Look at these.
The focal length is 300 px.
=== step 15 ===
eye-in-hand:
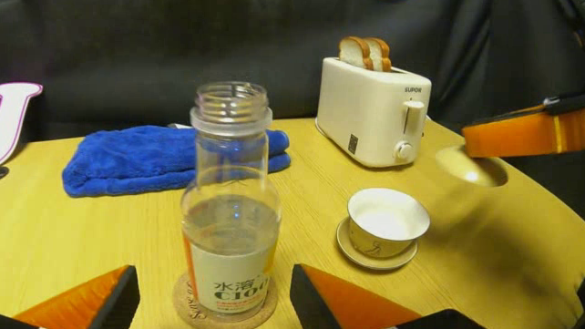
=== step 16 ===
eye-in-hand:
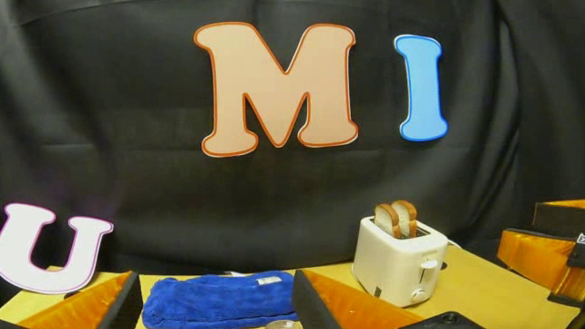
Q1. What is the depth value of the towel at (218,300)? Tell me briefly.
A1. The depth is 49.3 centimetres.

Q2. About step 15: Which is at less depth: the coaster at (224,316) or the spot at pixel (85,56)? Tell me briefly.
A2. Going with the coaster at (224,316).

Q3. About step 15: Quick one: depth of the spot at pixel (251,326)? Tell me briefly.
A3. Around 20.9 centimetres.

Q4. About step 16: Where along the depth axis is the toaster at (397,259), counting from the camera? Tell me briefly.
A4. The camera is 49.7 centimetres from the toaster at (397,259).

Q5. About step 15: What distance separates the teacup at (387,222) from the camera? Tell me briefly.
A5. It's about 29.3 centimetres away.

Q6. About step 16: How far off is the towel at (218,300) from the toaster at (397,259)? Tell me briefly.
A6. I get 34.5 centimetres.

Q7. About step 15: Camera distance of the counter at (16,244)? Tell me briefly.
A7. Depth: 21.1 centimetres.

